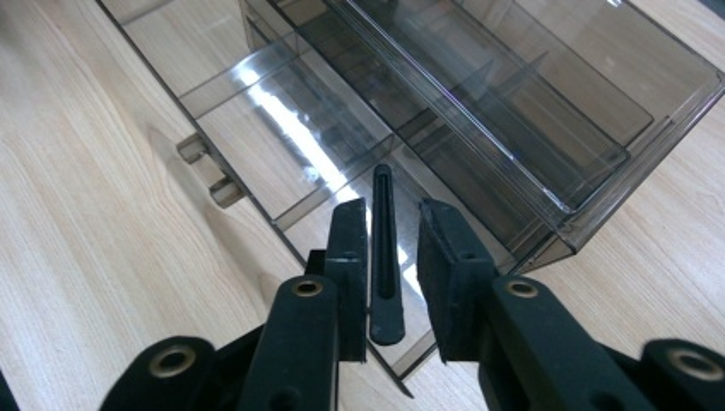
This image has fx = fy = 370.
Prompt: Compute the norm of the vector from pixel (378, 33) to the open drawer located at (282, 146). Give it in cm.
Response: About 11.6cm, straight-line.

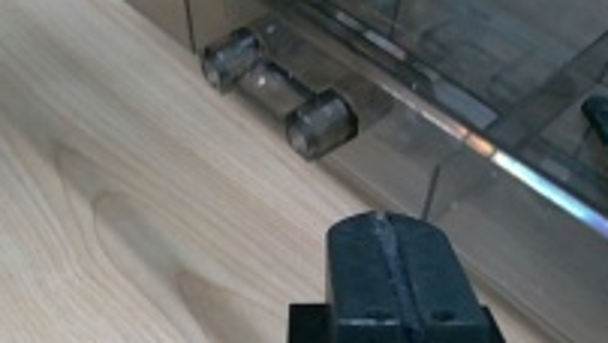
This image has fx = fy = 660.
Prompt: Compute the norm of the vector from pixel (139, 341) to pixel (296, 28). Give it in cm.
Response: About 10.2cm, straight-line.

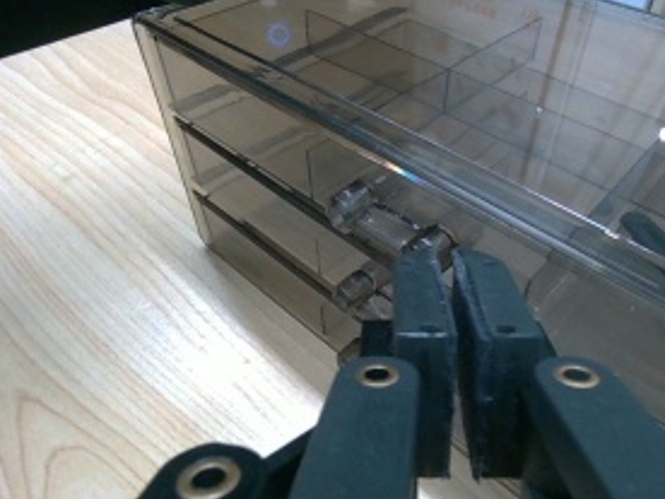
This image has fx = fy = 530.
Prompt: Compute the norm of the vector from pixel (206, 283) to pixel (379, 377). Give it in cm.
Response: About 17.8cm, straight-line.

